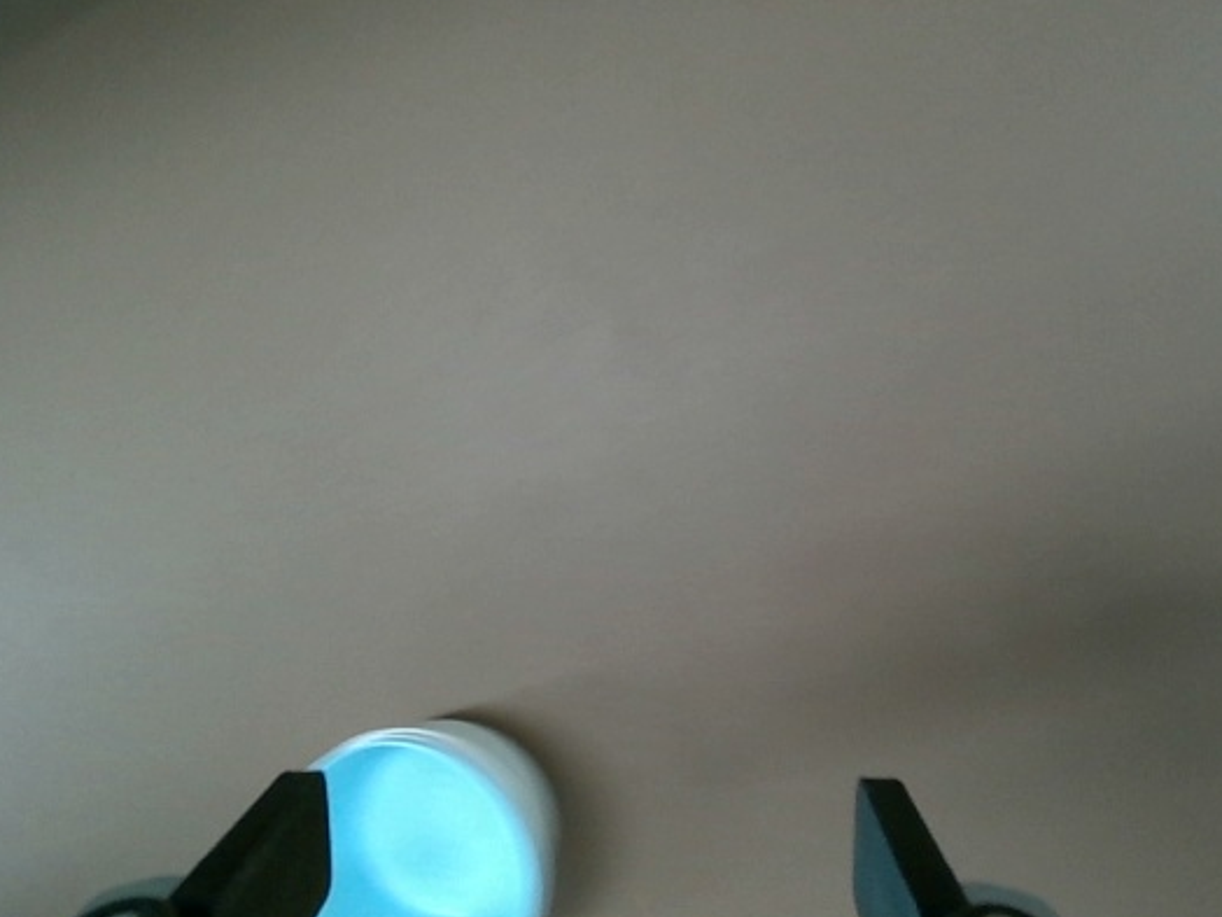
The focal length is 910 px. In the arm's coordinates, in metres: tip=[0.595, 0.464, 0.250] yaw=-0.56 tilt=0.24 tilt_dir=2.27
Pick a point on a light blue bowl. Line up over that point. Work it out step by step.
Light blue bowl: at (439, 806)
Going straight down, the gripper lands at: (756, 577)
Gap right in the image ~ -0.144 m
Gap up in the image ~ -0.104 m
Image right, in the arm's axes = (cos(yaw), sin(yaw)) = (cos(-0.56), sin(-0.56)) = (0.847, -0.531)
Image up, in the arm's axes = (-sin(yaw), cos(yaw)) = (0.531, 0.847)
Move = gap right * image right + gap up * image up = -0.144 * (0.847, -0.531) + (-0.104) * (0.531, 0.847) = (-0.177, -0.012) m
Goal = tip + move = (0.595, 0.464) + (-0.177, -0.012) = (0.418, 0.452) m
Distance to move = sqrt((-0.177)**2 + (-0.012)**2) = 0.177 m
Lined up to begin with (within 0.02 m)? 0.177 >= 0.02, so no
